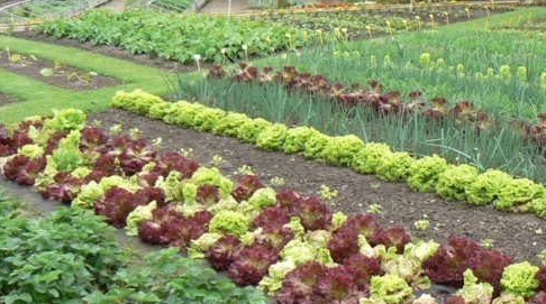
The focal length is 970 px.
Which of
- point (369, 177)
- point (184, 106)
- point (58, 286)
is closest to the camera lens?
point (58, 286)

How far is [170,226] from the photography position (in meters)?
6.74

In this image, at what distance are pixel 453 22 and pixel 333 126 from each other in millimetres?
11253

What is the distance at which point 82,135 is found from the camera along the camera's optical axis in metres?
9.05

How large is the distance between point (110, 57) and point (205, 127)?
18.2 ft

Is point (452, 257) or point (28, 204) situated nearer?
point (452, 257)

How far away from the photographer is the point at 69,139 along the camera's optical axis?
8669 millimetres

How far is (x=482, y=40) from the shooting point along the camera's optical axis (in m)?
13.6

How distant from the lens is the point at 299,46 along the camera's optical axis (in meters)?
15.4

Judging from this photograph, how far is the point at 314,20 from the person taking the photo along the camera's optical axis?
63.1 feet

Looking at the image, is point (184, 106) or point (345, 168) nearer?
point (345, 168)

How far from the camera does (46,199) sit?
7.80 m

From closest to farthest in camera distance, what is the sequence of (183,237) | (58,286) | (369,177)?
(58,286), (183,237), (369,177)

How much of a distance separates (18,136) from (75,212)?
10.6 feet

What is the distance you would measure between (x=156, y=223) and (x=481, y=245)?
2254 mm

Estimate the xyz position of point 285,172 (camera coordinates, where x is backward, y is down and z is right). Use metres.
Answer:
(-8.43, 0.17, 0.11)

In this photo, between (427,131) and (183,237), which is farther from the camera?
(427,131)

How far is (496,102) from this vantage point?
9263 millimetres

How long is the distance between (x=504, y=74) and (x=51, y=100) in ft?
17.3

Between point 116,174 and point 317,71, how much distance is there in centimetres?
380

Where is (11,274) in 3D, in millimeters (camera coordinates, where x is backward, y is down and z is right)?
(-5192, 653, -1394)

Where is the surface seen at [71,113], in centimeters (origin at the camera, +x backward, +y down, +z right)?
(-949, -37, -196)

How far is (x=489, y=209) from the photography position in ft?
24.0
